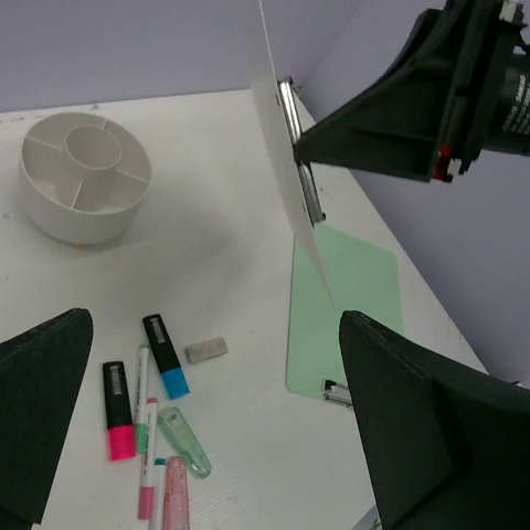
Q1. Suppose the blue highlighter located at (158,337) gets flicked horizontally so it crosses the whole picture before leaving. Does it go left or right?
Options: right | left
A1. right

Q2. Scanning the photo bottom row first and moving up, which gets encountered later, the blue highlighter located at (158,337) or the pink highlighter located at (176,480)?
Options: the blue highlighter | the pink highlighter
A2. the blue highlighter

Q3. If y increases upward from the bottom of the image, is the y of the pink highlighter located at (176,480) minus the y of the blue highlighter located at (158,337) negative or positive?
Options: negative | positive
A3. negative

Q4. Is 'go left' good advice for getting the gripper to the pink highlighter located at (176,480), judging by the camera view?
Options: no | yes
A4. yes

